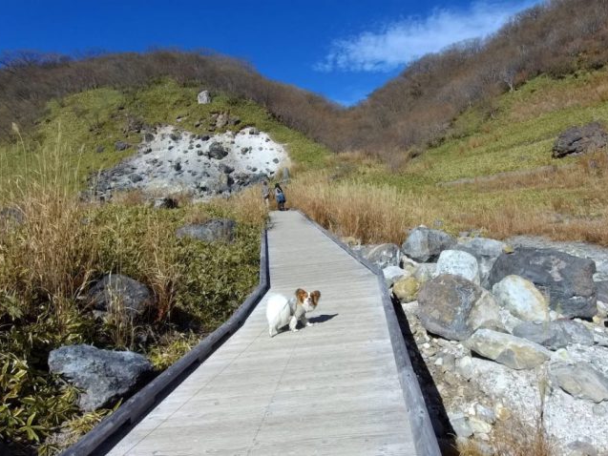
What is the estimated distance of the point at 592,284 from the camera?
4.88 metres

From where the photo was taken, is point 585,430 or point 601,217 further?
point 601,217

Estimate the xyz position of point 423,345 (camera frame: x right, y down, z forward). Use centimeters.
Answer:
(135, 132, 453)

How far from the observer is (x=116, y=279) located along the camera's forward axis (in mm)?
4382

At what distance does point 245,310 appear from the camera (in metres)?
4.46

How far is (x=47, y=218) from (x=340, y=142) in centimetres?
3320

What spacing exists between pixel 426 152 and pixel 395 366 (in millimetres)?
28241

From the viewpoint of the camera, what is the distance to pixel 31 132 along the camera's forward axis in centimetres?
3031

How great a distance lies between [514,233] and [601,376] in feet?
20.5

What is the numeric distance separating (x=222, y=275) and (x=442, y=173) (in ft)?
61.7

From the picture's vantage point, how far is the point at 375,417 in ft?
7.51

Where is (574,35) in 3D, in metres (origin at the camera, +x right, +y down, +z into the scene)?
(22.07, -15.70, 32.09)

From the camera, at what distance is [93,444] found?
7.07ft

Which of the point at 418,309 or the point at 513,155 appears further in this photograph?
the point at 513,155

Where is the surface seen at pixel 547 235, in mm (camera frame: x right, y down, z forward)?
(5358, 157, 8682)

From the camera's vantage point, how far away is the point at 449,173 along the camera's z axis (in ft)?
72.4

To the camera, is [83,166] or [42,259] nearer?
[42,259]

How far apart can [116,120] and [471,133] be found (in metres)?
26.0

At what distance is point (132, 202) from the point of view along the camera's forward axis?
14334mm

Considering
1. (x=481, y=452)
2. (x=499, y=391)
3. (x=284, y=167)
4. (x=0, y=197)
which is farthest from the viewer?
(x=284, y=167)

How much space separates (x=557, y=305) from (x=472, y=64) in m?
46.3

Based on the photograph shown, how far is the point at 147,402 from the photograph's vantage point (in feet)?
8.65

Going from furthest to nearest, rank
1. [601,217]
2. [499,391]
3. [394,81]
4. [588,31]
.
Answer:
[394,81] > [588,31] > [601,217] > [499,391]
